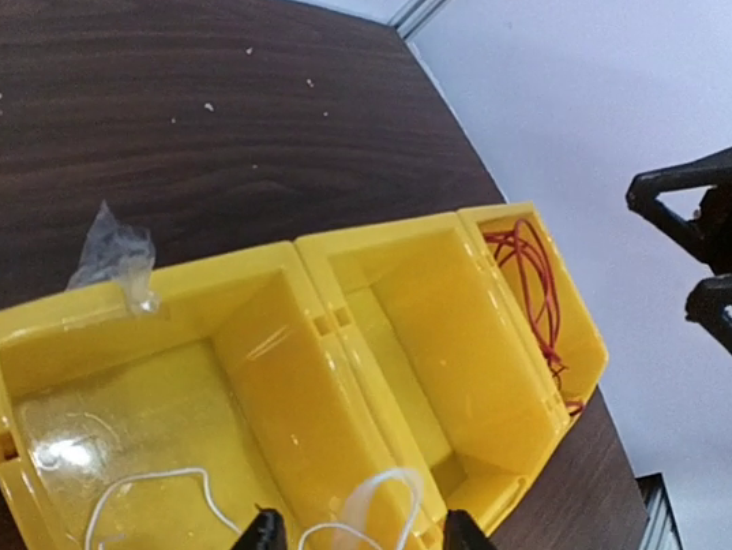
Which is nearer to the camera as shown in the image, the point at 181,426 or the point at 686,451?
the point at 181,426

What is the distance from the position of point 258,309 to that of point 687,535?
2.213ft

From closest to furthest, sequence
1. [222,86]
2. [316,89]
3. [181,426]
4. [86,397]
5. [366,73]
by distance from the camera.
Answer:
[86,397] → [181,426] → [222,86] → [316,89] → [366,73]

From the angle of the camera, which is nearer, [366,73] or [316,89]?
[316,89]

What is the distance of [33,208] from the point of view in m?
0.181

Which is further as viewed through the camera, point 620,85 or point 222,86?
point 620,85

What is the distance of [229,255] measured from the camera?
150 mm

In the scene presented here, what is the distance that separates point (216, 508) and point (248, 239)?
14.7 cm

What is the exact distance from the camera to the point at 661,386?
1.562 ft

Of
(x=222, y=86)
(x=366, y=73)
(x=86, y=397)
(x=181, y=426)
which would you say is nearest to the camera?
(x=86, y=397)

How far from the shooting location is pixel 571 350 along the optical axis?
0.330 metres

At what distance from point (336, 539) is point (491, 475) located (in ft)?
0.411

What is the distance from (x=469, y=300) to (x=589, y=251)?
0.337 m

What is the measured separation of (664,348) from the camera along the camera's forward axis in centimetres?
46.8

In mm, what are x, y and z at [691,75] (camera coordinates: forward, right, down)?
(382, 353, -219)

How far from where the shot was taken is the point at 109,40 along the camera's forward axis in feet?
0.823

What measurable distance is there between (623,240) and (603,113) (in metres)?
0.149

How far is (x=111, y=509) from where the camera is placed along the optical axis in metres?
0.148

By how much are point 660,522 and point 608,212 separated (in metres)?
0.406

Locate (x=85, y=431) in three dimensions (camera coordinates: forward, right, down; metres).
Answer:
(0.156, -0.115, 0.063)

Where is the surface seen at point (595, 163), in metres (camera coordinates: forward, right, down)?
(0.483, 0.268, -0.133)

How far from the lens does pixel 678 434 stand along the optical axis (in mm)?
467

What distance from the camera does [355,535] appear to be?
168mm
